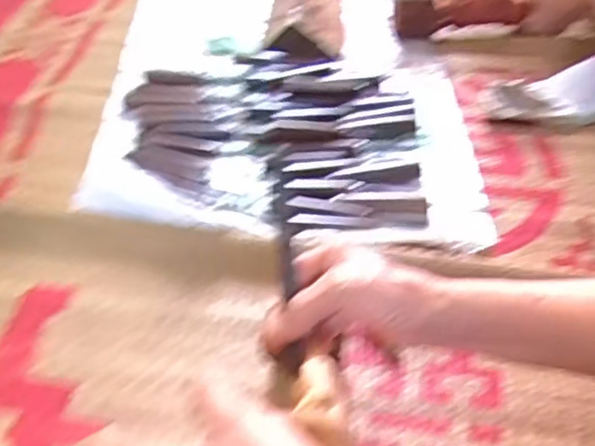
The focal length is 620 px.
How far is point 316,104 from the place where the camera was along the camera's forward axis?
0.82 meters

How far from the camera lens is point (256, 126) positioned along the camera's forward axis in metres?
0.81

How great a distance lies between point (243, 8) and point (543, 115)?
530 millimetres

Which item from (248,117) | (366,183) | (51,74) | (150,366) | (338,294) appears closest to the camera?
(338,294)

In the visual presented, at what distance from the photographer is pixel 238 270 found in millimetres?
671

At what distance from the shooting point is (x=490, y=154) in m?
0.78

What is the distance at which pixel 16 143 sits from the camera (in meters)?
0.82

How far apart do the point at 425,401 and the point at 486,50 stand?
575 millimetres

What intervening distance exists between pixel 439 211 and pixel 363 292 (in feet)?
1.08

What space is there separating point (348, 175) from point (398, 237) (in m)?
0.11

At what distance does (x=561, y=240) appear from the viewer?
2.263 ft

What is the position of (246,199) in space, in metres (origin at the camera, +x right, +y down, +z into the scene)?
(-0.059, -0.029, 0.742)

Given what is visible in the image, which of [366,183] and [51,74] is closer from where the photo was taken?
[366,183]

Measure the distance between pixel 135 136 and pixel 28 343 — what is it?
0.966 ft

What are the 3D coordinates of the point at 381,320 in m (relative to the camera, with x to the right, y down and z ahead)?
(0.057, 0.065, 0.417)

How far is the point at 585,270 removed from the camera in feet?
2.09

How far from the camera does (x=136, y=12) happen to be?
1005 mm

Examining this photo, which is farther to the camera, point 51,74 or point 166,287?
point 51,74

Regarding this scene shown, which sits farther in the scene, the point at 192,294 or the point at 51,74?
the point at 51,74

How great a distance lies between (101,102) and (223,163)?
226mm

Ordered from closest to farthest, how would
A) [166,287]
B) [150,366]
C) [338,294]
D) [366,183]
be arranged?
[338,294] < [150,366] < [166,287] < [366,183]

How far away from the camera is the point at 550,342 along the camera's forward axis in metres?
0.40

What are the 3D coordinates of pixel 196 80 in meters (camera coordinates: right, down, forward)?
(-0.144, -0.205, 0.894)
